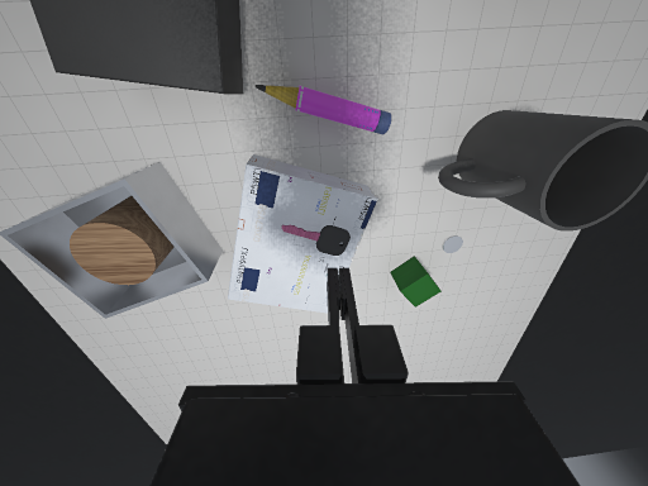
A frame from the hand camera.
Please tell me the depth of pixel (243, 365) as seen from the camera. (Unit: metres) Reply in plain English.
The range from the camera to pixel (243, 365) is 0.343 m.

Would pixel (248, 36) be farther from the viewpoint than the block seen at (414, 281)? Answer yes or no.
no

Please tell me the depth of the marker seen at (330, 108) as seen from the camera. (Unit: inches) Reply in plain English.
The range from the camera to the marker seen at (330, 108) is 7.0 in.

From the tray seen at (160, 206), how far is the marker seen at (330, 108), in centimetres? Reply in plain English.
The vector from the tray seen at (160, 206) to the marker seen at (330, 108) has a length of 14.4 cm.

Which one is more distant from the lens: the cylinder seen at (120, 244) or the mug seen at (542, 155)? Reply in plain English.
Comparing the cylinder seen at (120, 244) with the mug seen at (542, 155), the object at greater depth is the cylinder.

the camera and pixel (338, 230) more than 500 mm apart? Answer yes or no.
no

